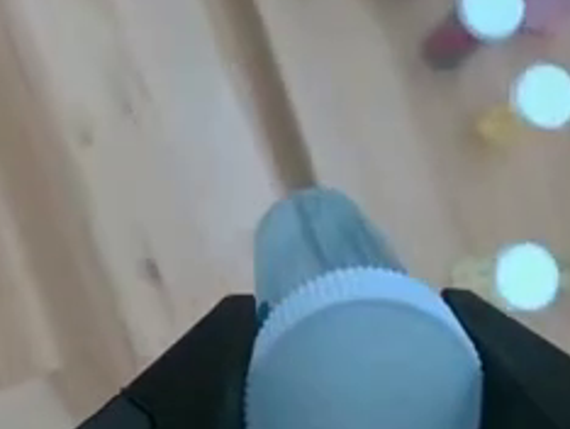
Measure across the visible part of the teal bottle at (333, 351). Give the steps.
Physical size ≈ 2.4 cm
Endpoints: (253, 347), (477, 359)
Size in the image = √((477 − 253)² + (359 − 347)²) = 224 px
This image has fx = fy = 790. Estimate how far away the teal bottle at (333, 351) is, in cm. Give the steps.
Distance = focal length × physical size / size in the image = 790 × 2.4 / 224 = 8.5 cm
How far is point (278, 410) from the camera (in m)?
0.084
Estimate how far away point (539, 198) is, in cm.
38.1
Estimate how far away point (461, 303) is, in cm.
10.3
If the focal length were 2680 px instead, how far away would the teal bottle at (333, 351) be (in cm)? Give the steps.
Distance = focal length × physical size / size in the image = 2680 × 2.4 / 224 = 28.7 cm
